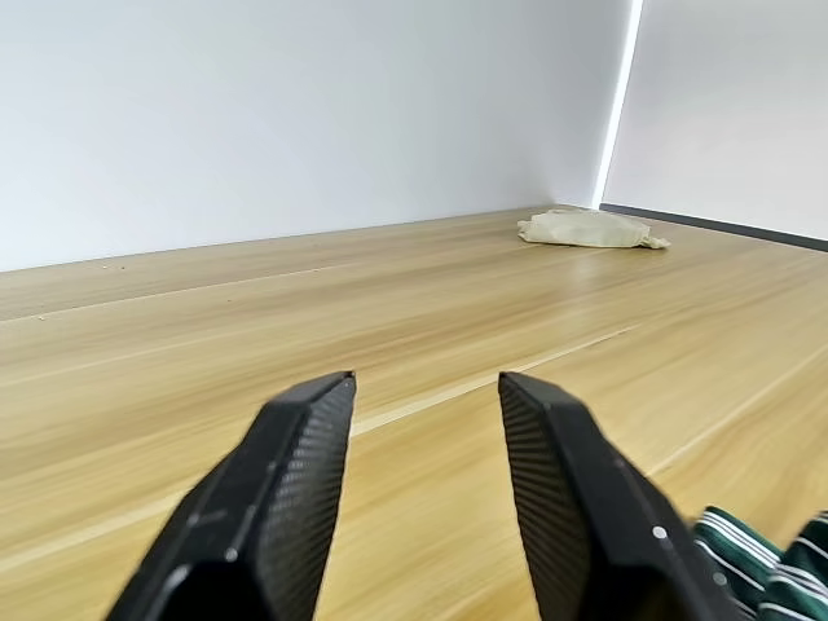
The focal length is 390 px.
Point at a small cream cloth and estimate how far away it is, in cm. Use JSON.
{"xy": [585, 227], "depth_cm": 62.5}
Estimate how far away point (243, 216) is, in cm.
59.8
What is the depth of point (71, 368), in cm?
31.7
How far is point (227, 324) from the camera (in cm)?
38.3
